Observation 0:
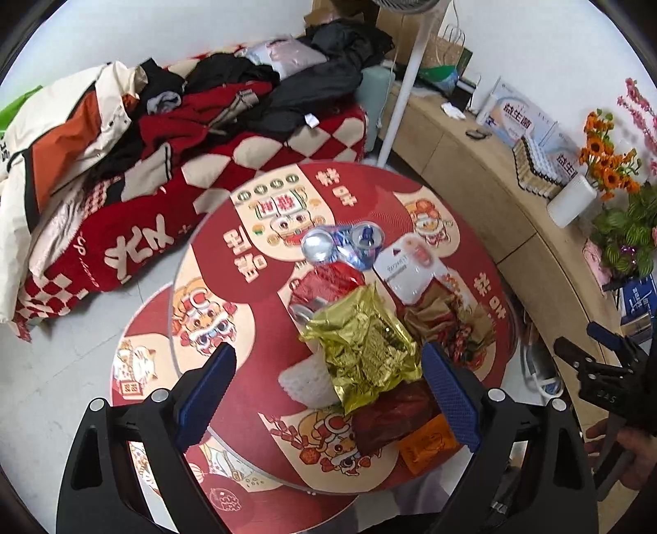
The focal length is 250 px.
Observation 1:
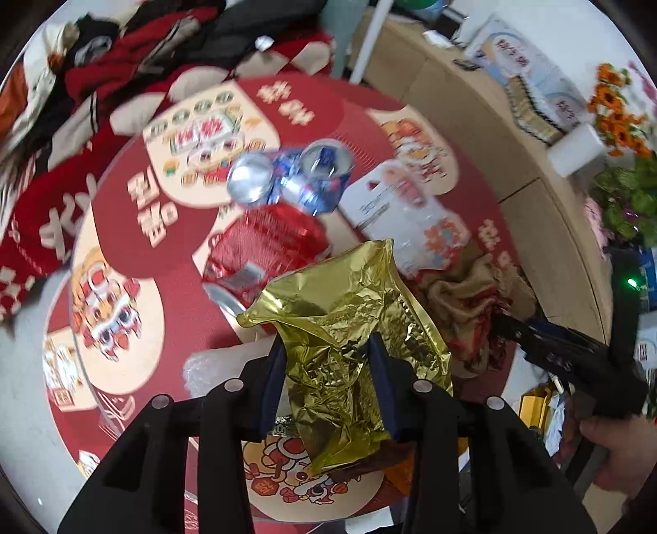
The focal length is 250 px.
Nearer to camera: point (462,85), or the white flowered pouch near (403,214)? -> When point (462,85) and the white flowered pouch near (403,214) are compared by distance to the camera, the closer is the white flowered pouch near (403,214).
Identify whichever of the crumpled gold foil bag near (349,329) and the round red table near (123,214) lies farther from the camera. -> Of the crumpled gold foil bag near (349,329) and the round red table near (123,214), the camera is farther from the round red table.
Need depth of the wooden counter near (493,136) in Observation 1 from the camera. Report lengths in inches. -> Along the camera's viewing axis, the wooden counter near (493,136) in Observation 1 is 19.0 inches out.
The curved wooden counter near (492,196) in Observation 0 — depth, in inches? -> The range from the camera to the curved wooden counter near (492,196) in Observation 0 is 25.5 inches.
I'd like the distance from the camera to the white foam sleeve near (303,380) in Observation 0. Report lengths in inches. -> The z-distance from the camera to the white foam sleeve near (303,380) in Observation 0 is 10.2 inches.
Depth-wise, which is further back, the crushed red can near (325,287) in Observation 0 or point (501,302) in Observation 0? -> Checking the crushed red can near (325,287) in Observation 0 against point (501,302) in Observation 0, the farther from the camera turns out to be point (501,302) in Observation 0.
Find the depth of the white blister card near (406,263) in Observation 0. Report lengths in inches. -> In camera coordinates, the white blister card near (406,263) in Observation 0 has a depth of 15.6 inches.
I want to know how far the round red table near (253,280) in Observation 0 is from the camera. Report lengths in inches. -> The round red table near (253,280) in Observation 0 lies at roughly 14.2 inches from the camera.
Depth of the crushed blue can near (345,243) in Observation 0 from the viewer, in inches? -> Measured from the camera, the crushed blue can near (345,243) in Observation 0 is 15.5 inches away.
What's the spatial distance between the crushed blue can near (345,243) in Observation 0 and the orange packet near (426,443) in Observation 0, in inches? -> Taking depth into account, the crushed blue can near (345,243) in Observation 0 and the orange packet near (426,443) in Observation 0 are 12.9 inches apart.
